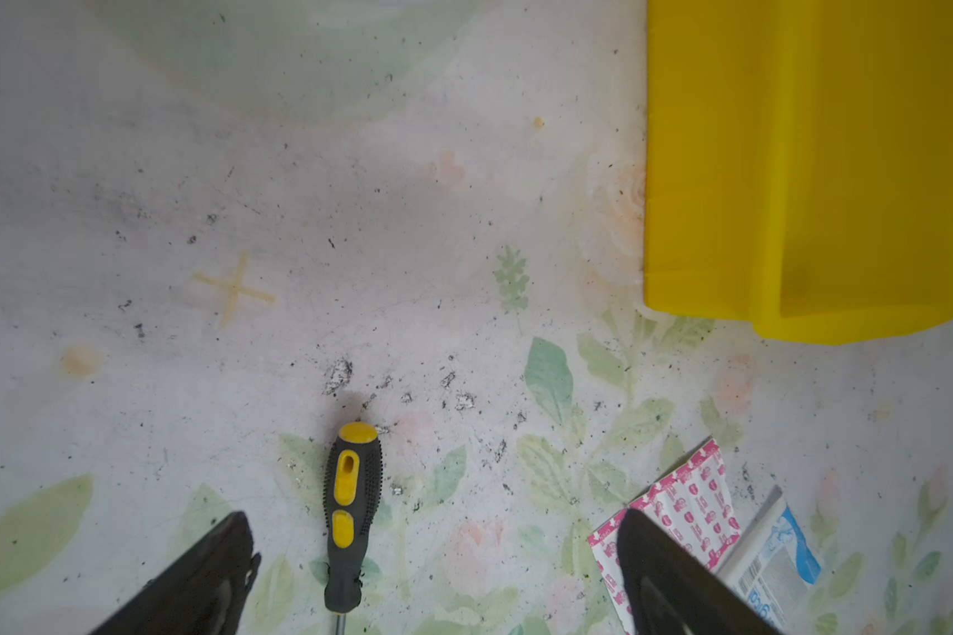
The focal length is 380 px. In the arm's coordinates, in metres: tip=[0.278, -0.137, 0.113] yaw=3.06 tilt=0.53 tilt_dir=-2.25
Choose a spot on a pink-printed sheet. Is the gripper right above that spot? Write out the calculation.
Pink-printed sheet: pixel (685, 501)
Where the gripper would land: (377, 434)
Error right in the picture: about 0.219 m
Error up in the picture: about -0.073 m
Picture right, in the arm's axes = (cos(yaw), sin(yaw)) = (cos(3.06), sin(3.06)) = (-0.997, 0.082)
Picture up, in the arm's axes = (-sin(yaw), cos(yaw)) = (-0.082, -0.997)
Move = error right * picture right + error up * picture up = 0.219 * (-0.997, 0.082) + (-0.073) * (-0.082, -0.997) = (-0.212, 0.091) m
Target = tip + move = (0.278, -0.137) + (-0.212, 0.091) = (0.066, -0.046) m
Distance to move = sqrt((-0.212)^2 + 0.091^2) = 0.231 m
Lined up (within 0.02 m)? 0.231 >= 0.02, so no
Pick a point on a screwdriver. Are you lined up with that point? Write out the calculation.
Screwdriver: pixel (352, 474)
Where the gripper would land: (377, 434)
Error right in the picture: about -0.012 m
Error up in the picture: about -0.014 m
Picture right, in the arm's axes = (cos(yaw), sin(yaw)) = (cos(3.06), sin(3.06)) = (-0.997, 0.082)
Picture up, in the arm's axes = (-sin(yaw), cos(yaw)) = (-0.082, -0.997)
Move = error right * picture right + error up * picture up = -0.012 * (-0.997, 0.082) + (-0.014) * (-0.082, -0.997) = (0.013, 0.013) m
Target = tip + move = (0.278, -0.137) + (0.013, 0.013) = (0.291, -0.124) m
Distance to move = sqrt(0.013^2 + 0.013^2) = 0.018 m
Lined up (within 0.02 m)? 0.018 < 0.02, so yes
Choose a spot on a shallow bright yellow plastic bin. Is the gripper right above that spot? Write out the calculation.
Shallow bright yellow plastic bin: pixel (774, 246)
Where the gripper would land: (377, 434)
Error right in the picture: about 0.166 m
Error up in the picture: about 0.079 m
Picture right, in the arm's axes = (cos(yaw), sin(yaw)) = (cos(3.06), sin(3.06)) = (-0.997, 0.082)
Picture up, in the arm's axes = (-sin(yaw), cos(yaw)) = (-0.082, -0.997)
Move = error right * picture right + error up * picture up = 0.166 * (-0.997, 0.082) + 0.079 * (-0.082, -0.997) = (-0.172, -0.065) m
Target = tip + move = (0.278, -0.137) + (-0.172, -0.065) = (0.106, -0.202) m
Distance to move = sqrt((-0.172)^2 + (-0.065)^2) = 0.184 m
Lined up (within 0.02 m)? 0.184 >= 0.02, so no
